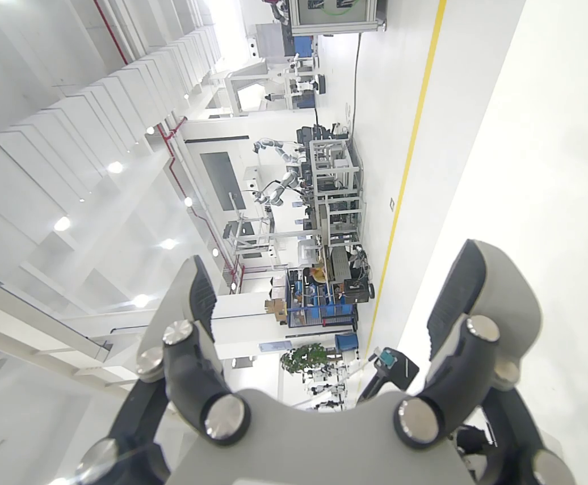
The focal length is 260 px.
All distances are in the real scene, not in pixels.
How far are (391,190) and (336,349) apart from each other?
15.189ft

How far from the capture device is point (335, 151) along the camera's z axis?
459.4cm

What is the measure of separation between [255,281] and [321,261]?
318.5 cm

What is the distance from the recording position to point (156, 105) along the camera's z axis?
16.682 feet

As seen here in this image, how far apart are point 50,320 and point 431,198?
5.775 m

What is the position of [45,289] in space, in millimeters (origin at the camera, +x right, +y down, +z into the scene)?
(-3904, 739, 4577)

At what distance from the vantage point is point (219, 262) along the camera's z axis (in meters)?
7.931

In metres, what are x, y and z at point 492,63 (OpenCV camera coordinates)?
(0.961, -0.868, 1.101)

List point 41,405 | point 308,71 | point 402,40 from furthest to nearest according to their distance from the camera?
point 308,71 > point 41,405 > point 402,40

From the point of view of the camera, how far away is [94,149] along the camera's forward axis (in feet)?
13.738

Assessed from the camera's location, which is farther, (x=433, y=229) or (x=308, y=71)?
(x=308, y=71)

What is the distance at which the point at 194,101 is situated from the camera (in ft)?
23.035

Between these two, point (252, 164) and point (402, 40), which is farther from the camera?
point (252, 164)

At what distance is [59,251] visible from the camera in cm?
462.5

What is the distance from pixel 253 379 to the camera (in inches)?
294.84

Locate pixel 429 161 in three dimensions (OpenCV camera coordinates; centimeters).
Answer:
(103.9, -61.3, 179.2)

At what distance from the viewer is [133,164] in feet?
18.945

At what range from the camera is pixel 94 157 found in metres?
4.198

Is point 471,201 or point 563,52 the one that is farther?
point 471,201

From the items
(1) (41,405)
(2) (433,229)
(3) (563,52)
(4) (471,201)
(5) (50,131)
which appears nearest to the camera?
(3) (563,52)

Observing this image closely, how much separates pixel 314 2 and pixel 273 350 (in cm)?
630.5

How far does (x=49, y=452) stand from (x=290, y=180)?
5697 mm

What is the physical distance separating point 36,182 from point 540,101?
5076mm
